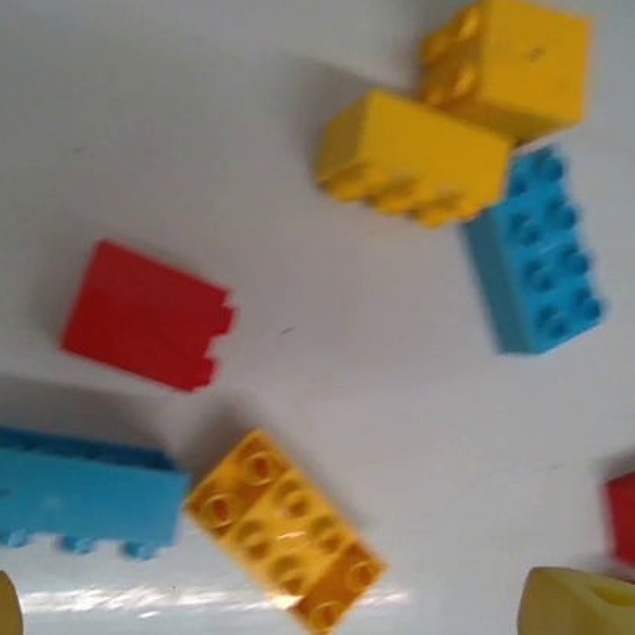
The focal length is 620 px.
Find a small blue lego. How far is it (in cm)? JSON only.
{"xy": [530, 259], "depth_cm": 20.0}
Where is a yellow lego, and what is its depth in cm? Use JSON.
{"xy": [394, 152], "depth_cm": 16.9}
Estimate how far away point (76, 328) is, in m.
0.162
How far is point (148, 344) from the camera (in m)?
0.168
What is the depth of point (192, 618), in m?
0.193
